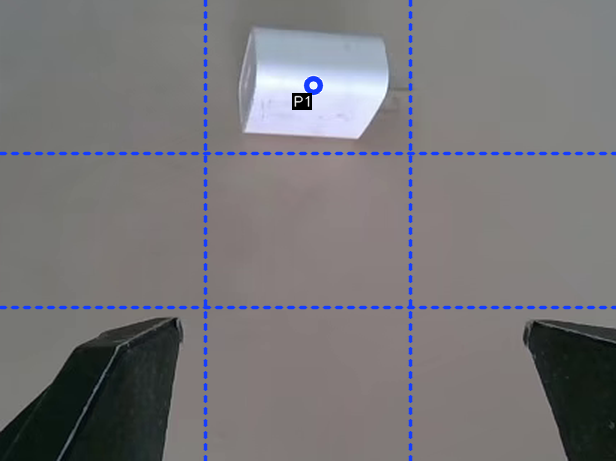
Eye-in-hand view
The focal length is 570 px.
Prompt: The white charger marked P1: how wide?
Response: 1.5 inches

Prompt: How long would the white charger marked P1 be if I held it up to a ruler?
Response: 2.2 inches

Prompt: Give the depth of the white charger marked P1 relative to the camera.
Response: 7.8 inches

